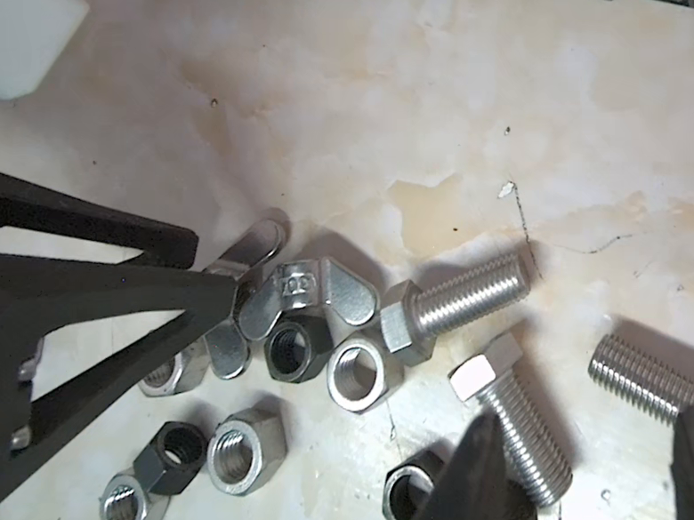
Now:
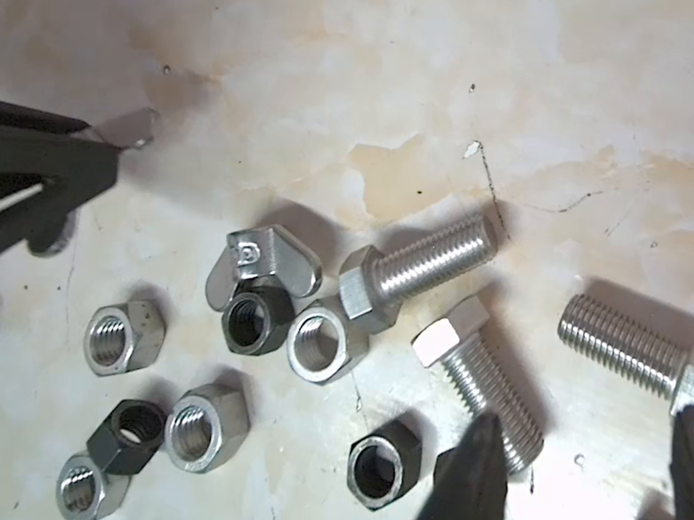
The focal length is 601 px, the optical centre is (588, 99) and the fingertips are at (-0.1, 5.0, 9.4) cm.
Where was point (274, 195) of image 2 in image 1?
[315, 227]
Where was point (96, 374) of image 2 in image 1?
[145, 395]
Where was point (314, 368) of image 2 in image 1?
[352, 397]
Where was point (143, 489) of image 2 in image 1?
[182, 509]
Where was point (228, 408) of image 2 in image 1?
[267, 433]
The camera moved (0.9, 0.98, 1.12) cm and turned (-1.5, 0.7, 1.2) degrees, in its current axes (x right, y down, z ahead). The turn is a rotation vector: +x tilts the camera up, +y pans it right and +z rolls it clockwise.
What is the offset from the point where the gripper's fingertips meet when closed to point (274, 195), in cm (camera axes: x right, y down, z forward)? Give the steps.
Same point in image 1: (315, 227)
Lens distortion: small
With the camera's turn undone = (315, 227) rotated by (1.5, -0.7, -1.2) degrees = (310, 217)
Disparity in x = 310 - 274 = 36 px
Pixels from centre = 310 - 588 = -278 px
Depth = (focal length * move right - pixels from centre * move ahead) / disparity = (601 * 0.9 - (-278) * 1.12) / 36 = (540.9 - (-311.36)) / 36 = 852.26 / 36 = 23.7 cm
Right of the camera: about -12.4 cm
Down from the camera: about 3.6 cm
From the fingertips = (right, down, depth) - fingertips = (-12.4, 3.6, 23.7) - (-0.1, 5.0, 9.4) = (-12.3, -1.4, 14.3) cm
If I closed now, would that point be between the fingertips? no
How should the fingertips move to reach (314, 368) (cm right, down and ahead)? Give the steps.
Same point in image 1: (352, 397)
Lens distortion: small
With the camera's turn undone = (352, 397) rotated by (1.5, -0.7, -1.2) degrees = (353, 384)
Disparity in x = 353 - 314 = 39 px
Pixels from centre = 353 - 588 = -235 px
Depth = (focal length * move right - pixels from centre * move ahead) / disparity = (601 * 0.9 - (-235) * 1.12) / 39 = (540.9 - (-263.2)) / 39 = 804.1 / 39 = 20.6 cm
Right of the camera: about -9.4 cm
Down from the camera: about 8.7 cm
From the fingertips = (right, down, depth) - fingertips = (-9.4, 8.7, 20.6) - (-0.1, 5.0, 9.4) = (-9.3, 3.7, 11.2) cm
If I closed now, would that point be between the fingertips? no
